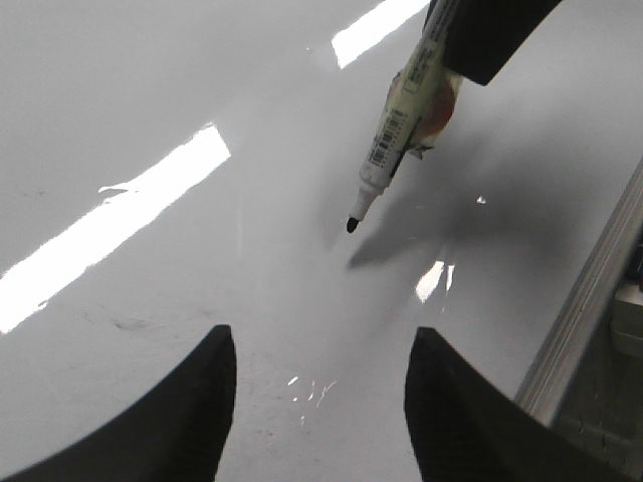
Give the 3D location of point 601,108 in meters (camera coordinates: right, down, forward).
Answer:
(0.184, -0.074, 0.329)

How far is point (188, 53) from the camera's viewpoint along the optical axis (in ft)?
0.870

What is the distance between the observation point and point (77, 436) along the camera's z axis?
0.573 feet

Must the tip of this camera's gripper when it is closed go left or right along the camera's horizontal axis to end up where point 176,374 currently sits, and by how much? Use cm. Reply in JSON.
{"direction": "left", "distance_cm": 2.5}

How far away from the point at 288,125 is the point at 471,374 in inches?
7.50

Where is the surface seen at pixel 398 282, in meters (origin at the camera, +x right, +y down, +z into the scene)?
(0.036, 0.029, 0.233)

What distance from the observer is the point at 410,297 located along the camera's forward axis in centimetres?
23.1

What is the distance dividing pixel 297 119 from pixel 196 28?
0.256 ft

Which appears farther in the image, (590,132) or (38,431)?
(590,132)

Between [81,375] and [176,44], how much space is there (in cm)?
17.2

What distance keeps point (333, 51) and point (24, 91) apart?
0.530 feet

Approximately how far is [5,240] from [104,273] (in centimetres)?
4.0

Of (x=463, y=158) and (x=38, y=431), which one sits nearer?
(x=38, y=431)

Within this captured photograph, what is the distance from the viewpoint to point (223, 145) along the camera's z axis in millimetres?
244

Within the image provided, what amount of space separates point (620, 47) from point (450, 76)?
0.257 m

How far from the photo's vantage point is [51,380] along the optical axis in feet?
0.593

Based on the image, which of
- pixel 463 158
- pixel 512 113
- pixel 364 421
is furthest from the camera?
pixel 512 113

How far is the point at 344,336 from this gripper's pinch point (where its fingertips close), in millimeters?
101

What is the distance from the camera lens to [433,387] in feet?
0.310

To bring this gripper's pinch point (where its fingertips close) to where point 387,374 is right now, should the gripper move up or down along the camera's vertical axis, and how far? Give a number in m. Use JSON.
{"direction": "down", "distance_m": 0.032}

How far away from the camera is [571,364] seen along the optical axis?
234 mm

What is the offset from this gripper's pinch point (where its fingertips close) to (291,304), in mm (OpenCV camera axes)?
(-13, 4, 99)

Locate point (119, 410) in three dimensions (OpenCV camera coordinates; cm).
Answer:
(-7.4, 6.9, 18.1)

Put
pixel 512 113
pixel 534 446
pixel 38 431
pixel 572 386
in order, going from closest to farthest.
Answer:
1. pixel 534 446
2. pixel 38 431
3. pixel 572 386
4. pixel 512 113

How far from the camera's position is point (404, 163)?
26.7cm

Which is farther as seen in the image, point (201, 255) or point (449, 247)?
point (449, 247)

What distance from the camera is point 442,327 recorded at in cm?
22.8
